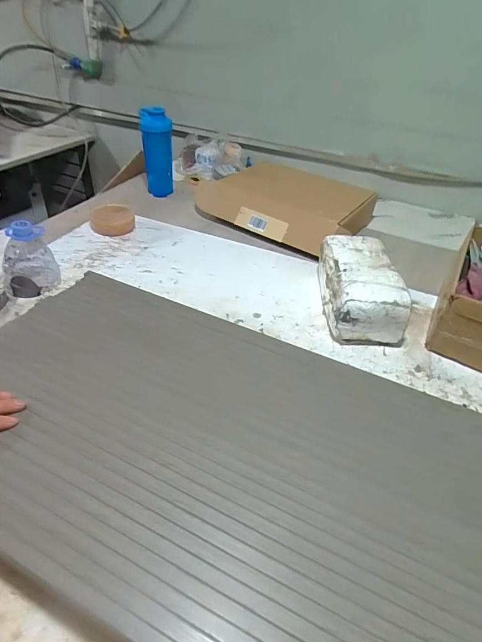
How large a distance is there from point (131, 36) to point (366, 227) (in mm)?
1215

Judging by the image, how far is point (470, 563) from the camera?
36.9 cm

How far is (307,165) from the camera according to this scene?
1.310 m

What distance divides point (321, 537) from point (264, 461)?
0.093 metres

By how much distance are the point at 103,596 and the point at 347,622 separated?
0.672ft

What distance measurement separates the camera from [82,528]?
14.51 inches

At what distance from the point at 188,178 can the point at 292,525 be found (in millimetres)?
1195

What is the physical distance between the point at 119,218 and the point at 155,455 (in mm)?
757

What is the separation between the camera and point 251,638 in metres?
0.312

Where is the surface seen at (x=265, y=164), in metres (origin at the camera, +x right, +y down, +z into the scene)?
(0.074, -0.468, 1.169)

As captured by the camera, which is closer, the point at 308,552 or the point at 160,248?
the point at 308,552

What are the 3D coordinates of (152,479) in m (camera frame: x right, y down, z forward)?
(-0.094, 0.168, 0.414)

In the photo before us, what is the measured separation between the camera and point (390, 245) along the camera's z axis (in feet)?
3.553

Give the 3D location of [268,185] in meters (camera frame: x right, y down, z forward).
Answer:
(0.079, -0.383, 1.106)

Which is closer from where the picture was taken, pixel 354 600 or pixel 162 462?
pixel 354 600

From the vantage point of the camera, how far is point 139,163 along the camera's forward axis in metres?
1.536

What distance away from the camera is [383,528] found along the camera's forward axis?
388mm

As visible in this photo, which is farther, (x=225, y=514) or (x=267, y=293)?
(x=267, y=293)

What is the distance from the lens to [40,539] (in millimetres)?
357

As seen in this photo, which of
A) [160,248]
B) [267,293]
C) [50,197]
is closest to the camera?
[267,293]

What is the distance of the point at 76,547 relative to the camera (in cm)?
35.4

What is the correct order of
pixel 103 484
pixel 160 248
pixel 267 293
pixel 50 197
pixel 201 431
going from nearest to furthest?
pixel 103 484 → pixel 201 431 → pixel 267 293 → pixel 160 248 → pixel 50 197

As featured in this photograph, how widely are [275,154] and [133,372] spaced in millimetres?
1097
